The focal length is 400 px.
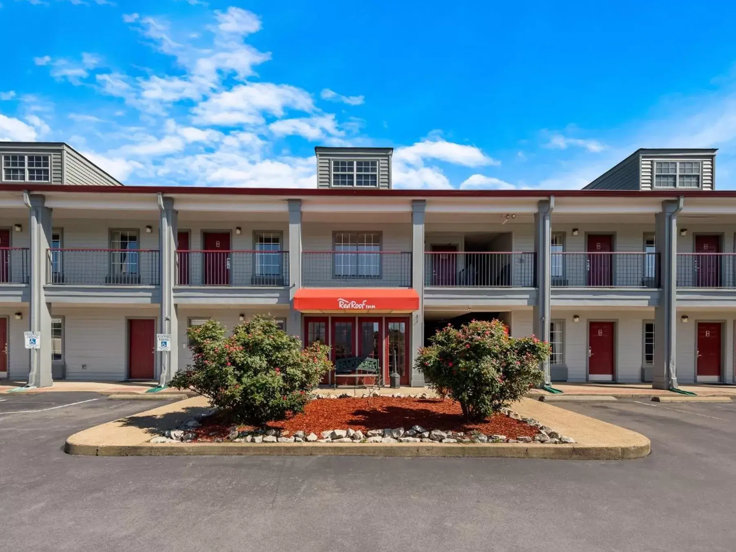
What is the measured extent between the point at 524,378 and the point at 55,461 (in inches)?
330

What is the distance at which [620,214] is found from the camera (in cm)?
1432

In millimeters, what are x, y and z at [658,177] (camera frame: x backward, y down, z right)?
(-18757, -4518, 13336)

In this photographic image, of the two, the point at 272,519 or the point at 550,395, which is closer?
the point at 272,519

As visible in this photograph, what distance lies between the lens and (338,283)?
50.3 ft

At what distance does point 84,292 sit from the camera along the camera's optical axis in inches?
532

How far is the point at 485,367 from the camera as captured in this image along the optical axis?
746 centimetres

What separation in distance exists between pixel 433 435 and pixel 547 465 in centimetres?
191

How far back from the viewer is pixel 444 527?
4.73 m

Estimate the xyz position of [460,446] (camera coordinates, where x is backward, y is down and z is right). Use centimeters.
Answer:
(-706, 297, 161)

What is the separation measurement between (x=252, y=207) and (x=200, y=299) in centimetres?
360

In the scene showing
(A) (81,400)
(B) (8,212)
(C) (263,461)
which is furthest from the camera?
(B) (8,212)

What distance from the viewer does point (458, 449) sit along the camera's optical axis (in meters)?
7.02

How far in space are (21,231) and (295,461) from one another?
1525 cm

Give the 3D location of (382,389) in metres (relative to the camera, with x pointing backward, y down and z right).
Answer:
(-13.13, 3.69, 0.46)

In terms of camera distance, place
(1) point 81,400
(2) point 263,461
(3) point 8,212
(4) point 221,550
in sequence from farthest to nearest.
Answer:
(3) point 8,212
(1) point 81,400
(2) point 263,461
(4) point 221,550

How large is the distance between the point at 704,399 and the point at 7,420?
19.0 meters

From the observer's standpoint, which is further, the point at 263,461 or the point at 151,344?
the point at 151,344

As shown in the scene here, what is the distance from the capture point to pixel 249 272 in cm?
1536

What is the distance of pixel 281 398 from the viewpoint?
739 centimetres

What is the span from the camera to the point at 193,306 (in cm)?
1475

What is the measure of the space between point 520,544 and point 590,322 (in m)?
13.6
